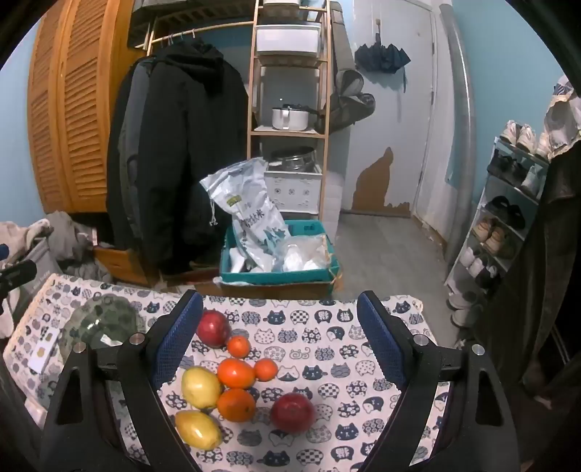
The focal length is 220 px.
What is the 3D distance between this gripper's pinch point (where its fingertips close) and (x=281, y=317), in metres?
0.370

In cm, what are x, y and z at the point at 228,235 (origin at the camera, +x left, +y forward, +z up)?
(18.1, 76.9, 0.0)

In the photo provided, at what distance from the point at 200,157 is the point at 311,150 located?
1.587ft

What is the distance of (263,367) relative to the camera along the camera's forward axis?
346mm

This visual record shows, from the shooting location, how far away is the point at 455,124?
1.105 meters

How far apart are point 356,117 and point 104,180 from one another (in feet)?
3.432

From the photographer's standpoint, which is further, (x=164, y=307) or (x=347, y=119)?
(x=347, y=119)

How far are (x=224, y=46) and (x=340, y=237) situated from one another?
1361 mm

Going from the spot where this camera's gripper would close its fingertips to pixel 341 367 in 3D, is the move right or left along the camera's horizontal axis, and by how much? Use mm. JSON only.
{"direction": "right", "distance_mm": 120}

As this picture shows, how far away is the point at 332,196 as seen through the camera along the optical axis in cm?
121.6

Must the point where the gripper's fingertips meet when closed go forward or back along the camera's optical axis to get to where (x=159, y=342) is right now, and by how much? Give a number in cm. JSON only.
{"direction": "back", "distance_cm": 5.9}

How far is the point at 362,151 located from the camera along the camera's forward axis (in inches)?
59.49

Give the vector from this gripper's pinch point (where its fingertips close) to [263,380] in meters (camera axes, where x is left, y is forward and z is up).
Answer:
(0.033, 0.215, -0.227)

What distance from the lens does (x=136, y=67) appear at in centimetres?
48.7

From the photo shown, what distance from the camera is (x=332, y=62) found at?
67.5 centimetres

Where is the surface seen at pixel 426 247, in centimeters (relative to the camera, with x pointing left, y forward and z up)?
(-107.9, 140.4, -9.0)

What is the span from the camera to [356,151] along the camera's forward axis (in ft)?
4.960

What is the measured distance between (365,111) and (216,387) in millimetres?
943

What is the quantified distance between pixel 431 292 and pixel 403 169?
1020 millimetres

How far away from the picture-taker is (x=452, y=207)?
131.4 centimetres

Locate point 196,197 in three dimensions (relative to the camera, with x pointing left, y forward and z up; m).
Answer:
(0.277, 0.699, 0.124)

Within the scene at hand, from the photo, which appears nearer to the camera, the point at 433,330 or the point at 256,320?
the point at 256,320

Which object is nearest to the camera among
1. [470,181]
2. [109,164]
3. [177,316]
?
[177,316]

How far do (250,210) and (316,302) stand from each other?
358 millimetres

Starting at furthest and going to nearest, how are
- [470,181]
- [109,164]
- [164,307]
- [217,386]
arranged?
[470,181]
[109,164]
[164,307]
[217,386]

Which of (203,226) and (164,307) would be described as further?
(203,226)

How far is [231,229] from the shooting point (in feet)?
2.595
